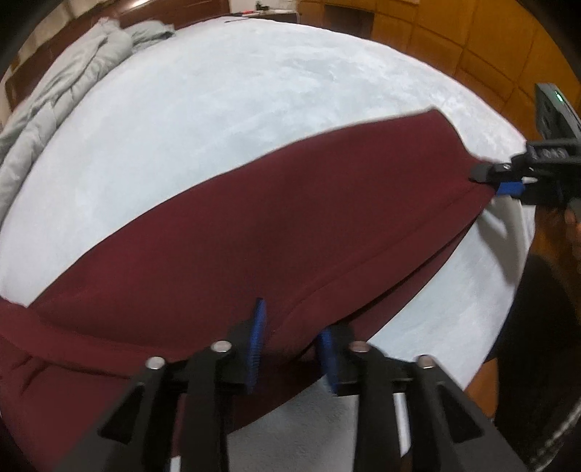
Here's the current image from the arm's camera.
Depth estimate for pixel (388, 233), please. In inches, please. -> 5.6in.
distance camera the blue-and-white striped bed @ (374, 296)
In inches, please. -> Blue-and-white striped bed not found.
Can you tell how far pixel (180, 374) is from the camera, in inches? -> 2.4in.
Locate a pale blue bed and estimate the distance from the camera (inches). -> (225, 109), 9.3in
